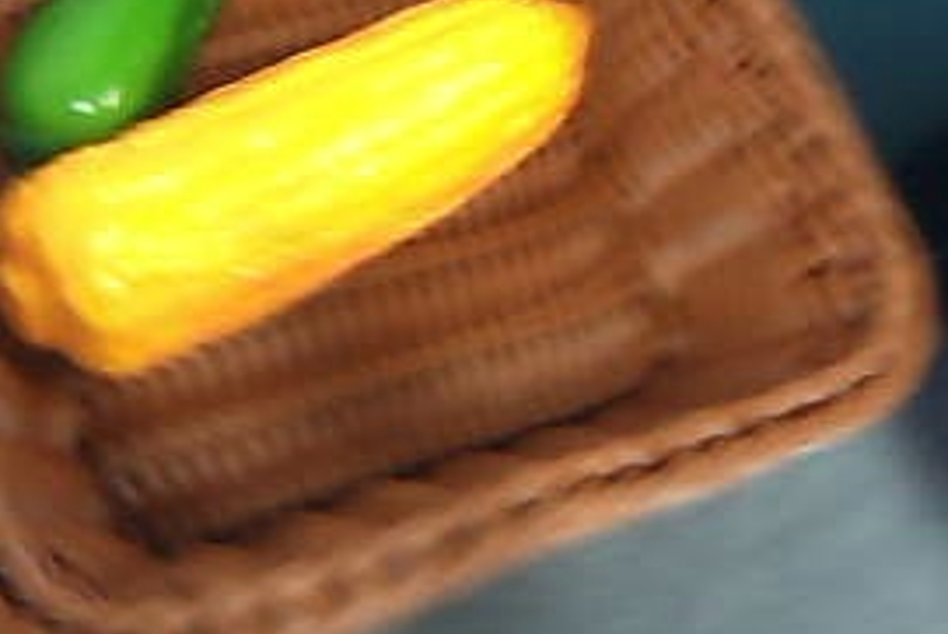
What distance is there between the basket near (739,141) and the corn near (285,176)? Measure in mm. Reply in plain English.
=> Best guess: 102 millimeters.
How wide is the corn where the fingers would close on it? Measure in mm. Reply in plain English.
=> About 43 millimeters, judging by the image.
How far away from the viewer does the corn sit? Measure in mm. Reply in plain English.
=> It's about 309 millimeters away.
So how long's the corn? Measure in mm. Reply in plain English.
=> Roughly 134 millimeters.
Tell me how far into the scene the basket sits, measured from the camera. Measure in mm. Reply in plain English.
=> Roughly 355 millimeters.
